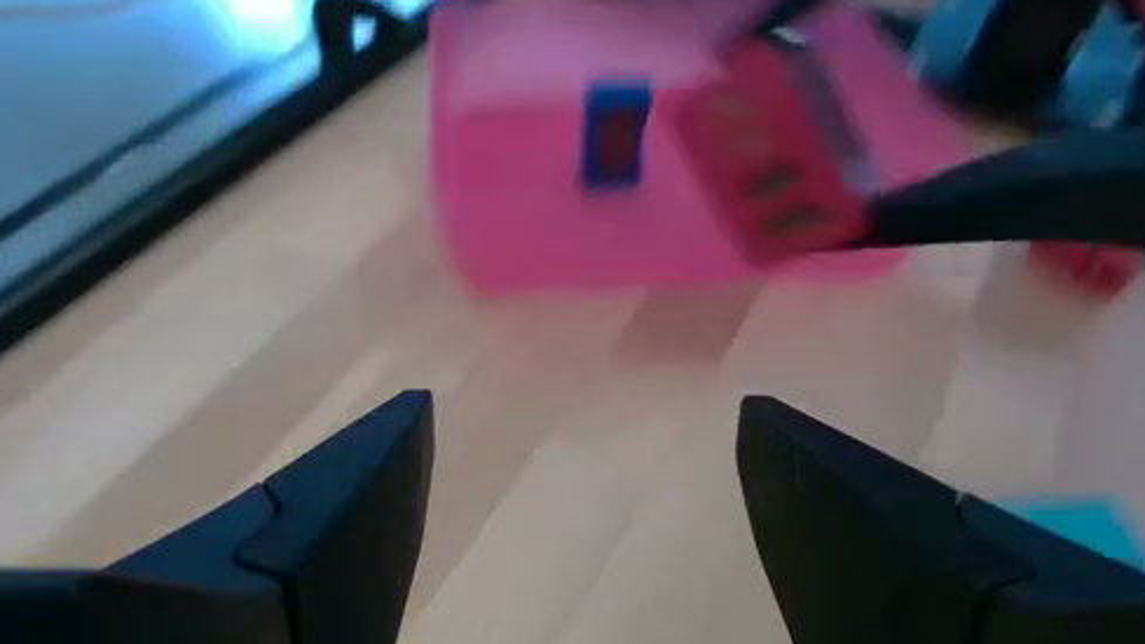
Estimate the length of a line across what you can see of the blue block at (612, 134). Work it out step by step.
Physical size ≈ 3.1 cm
Edges: (583, 132), (642, 136)
Size in the image = √((642 - 583)² + (136 - 132)²) = 59 px
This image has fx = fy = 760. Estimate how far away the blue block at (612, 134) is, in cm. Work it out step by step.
Depth = focal length · physical size / size in the image = 760 · 3.1 / 59 = 39.9 cm
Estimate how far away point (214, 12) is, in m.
2.30
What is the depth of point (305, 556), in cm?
6.1
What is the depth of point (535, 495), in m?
0.31
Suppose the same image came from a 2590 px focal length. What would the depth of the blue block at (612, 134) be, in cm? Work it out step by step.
Depth = focal length · physical size / size in the image = 2590 · 3.1 / 59 = 136.1 cm
